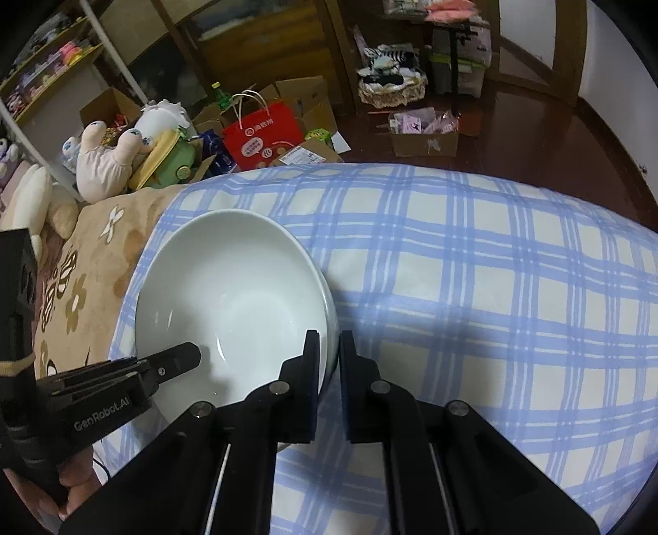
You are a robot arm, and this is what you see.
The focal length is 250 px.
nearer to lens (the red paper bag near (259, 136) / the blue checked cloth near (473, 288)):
blue checked cloth
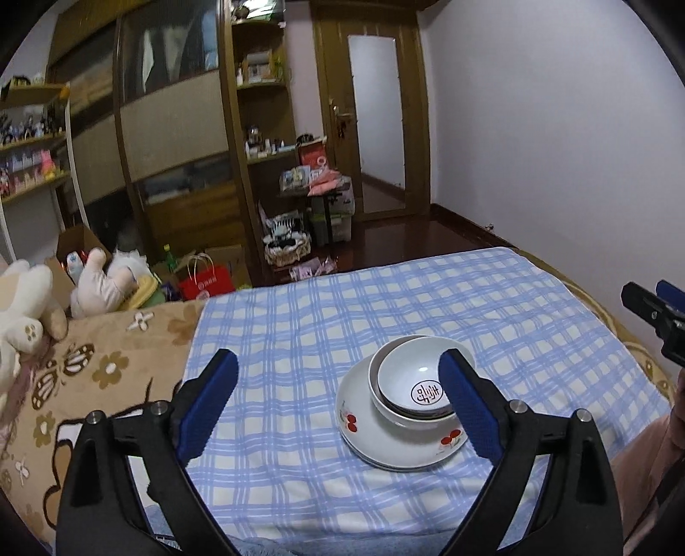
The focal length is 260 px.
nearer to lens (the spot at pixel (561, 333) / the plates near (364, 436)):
plates near (364, 436)
